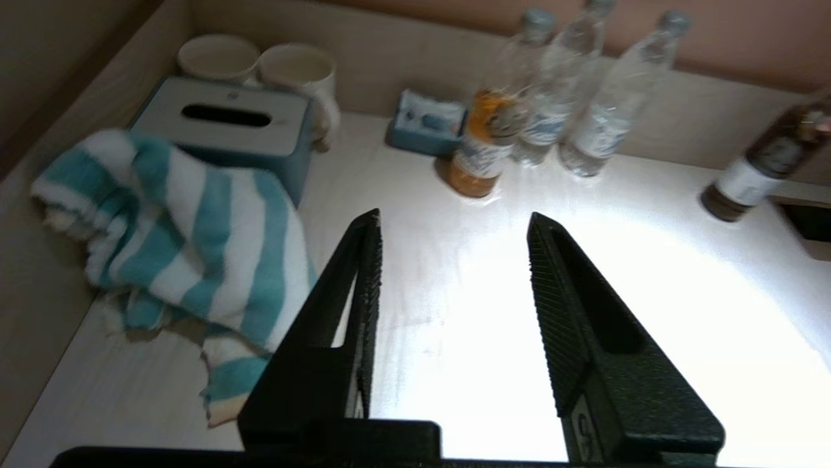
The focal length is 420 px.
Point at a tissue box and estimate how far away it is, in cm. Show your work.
Pixel: (425, 130)
Edge pixels: (420, 152), (433, 99)
Span in pixels = √((433 − 420)² + (152 − 99)²) = 55 px
True span ≈ 7.5 cm
Depth = focal length × true span / span in pixels = 420 × 7.5 / 55 = 57.3 cm
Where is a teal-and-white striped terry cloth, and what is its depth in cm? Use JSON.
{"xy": [189, 228], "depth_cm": 33.9}
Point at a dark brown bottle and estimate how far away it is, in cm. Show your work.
Pixel: (792, 140)
Edge pixels: (758, 138), (790, 174)
Span in pixels = √((790 − 758)² + (174 − 138)²) = 48 px
True span ≈ 6.3 cm
Depth = focal length × true span / span in pixels = 420 × 6.3 / 48 = 55.1 cm
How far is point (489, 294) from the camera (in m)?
0.473
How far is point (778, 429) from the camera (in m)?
0.428
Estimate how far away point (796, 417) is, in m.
0.441
